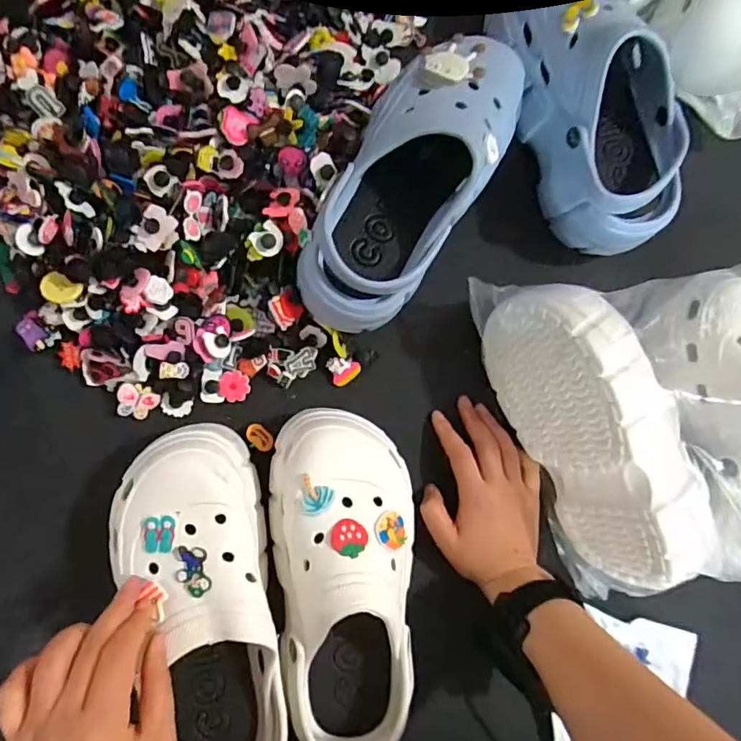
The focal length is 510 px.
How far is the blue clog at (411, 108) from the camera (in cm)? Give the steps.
Edges: (490, 37), (330, 327)
Actual span ≈ 26.6 cm
Span in pixels = √((490 - 330)² + (327 - 37)²) = 331 px
Distance = focal length × actual span / span in pixels = 510 × 26.6 / 331 = 41.0 cm
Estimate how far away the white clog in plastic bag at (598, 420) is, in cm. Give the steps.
Edges: (532, 286), (672, 587)
Actual span ≈ 27.2 cm
Span in pixels = √((672 - 532)² + (587 - 286)²) = 332 px
Distance = focal length × actual span / span in pixels = 510 × 27.2 / 332 = 41.8 cm
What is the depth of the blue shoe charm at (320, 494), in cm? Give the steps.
Edges: (308, 475), (308, 515)
Actual span ≈ 2.9 cm
Span in pixels = 515 - 475 = 40 px
Distance = focal length × actual span / span in pixels = 510 × 2.9 / 40 = 37.0 cm
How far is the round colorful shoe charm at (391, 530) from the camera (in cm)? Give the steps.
Edges: (392, 511), (392, 550)
Actual span ≈ 2.8 cm
Span in pixels = 550 - 511 = 39 px
Distance = focal length × actual span / span in pixels = 510 × 2.8 / 39 = 36.6 cm
